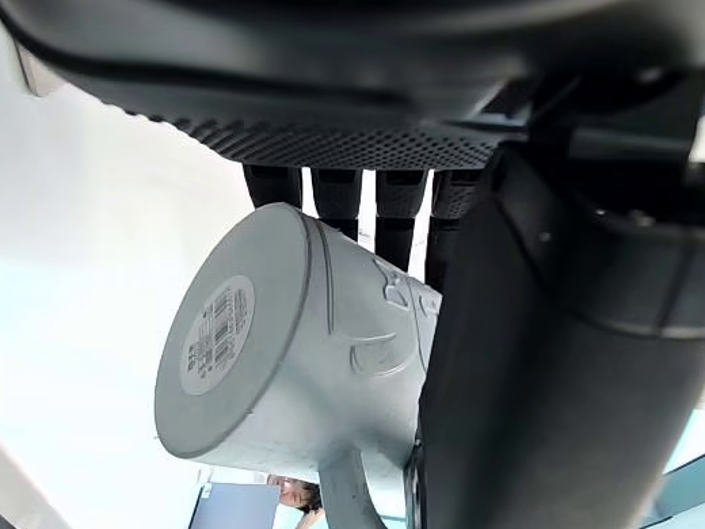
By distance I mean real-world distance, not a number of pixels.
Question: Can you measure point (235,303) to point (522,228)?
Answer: 7.9 cm.

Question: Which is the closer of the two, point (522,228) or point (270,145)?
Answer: Point (522,228).

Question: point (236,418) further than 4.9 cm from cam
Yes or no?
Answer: Yes.

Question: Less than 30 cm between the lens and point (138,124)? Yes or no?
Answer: Yes.

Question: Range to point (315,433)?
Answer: 9.2 cm.

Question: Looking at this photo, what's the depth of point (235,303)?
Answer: 10.6 cm.

